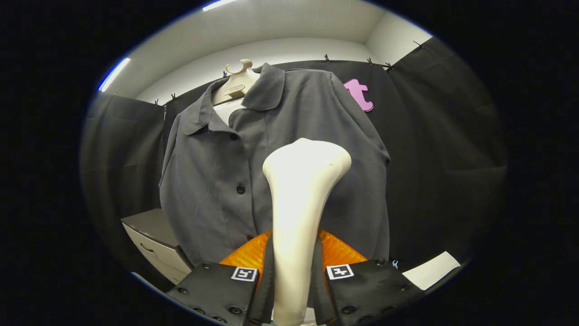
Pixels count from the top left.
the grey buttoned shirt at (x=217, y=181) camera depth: 23.1 cm
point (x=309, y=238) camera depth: 10.4 cm
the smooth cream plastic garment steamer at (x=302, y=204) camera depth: 11.7 cm
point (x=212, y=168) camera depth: 23.5 cm
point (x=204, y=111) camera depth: 23.5 cm
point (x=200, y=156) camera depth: 24.0 cm
